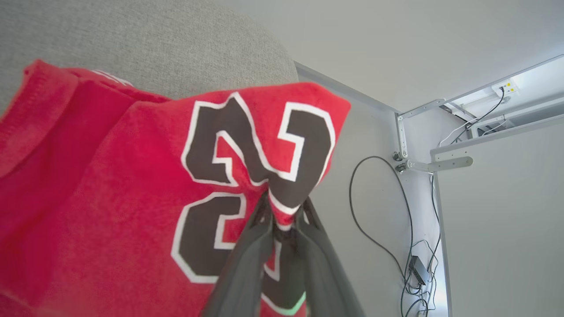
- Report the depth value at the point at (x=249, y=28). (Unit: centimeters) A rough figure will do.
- 30 cm
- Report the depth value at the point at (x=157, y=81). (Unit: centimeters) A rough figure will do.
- 20 cm
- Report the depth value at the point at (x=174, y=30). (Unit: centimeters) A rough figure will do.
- 23 cm
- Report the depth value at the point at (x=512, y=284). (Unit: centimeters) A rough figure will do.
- 48 cm
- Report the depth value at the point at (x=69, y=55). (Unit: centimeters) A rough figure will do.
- 16 cm
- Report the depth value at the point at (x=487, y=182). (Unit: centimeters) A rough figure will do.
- 53 cm
